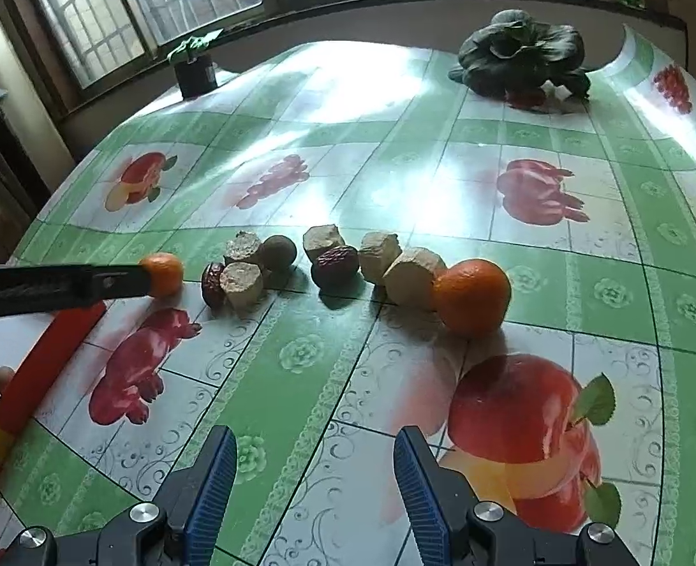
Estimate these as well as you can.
I'd like to know the distance between the spot at x=399, y=13 and the spot at x=69, y=343. [inches]
That's roughly 49.9 inches.
Please compute the straight-line distance between the spot at x=581, y=268 and the spot at x=296, y=321. [inches]
Around 6.2 inches.
How far do you reckon the spot at x=461, y=307 is from the spot at x=646, y=372, in inches?
The distance is about 3.7 inches.
Need to know the nearer one: the spot at x=646, y=372 or the spot at x=399, y=13.
Pretty sure it's the spot at x=646, y=372.
Tell me the distance from the viewpoint to the spot at x=69, y=343. [inches]
About 8.9 inches.
For this photo, is the spot at x=465, y=516 or the spot at x=296, y=321 closer to the camera?
I'd say the spot at x=465, y=516.
Which has more distance from the camera: the spot at x=461, y=307 or the spot at x=581, y=268?
The more distant is the spot at x=581, y=268.
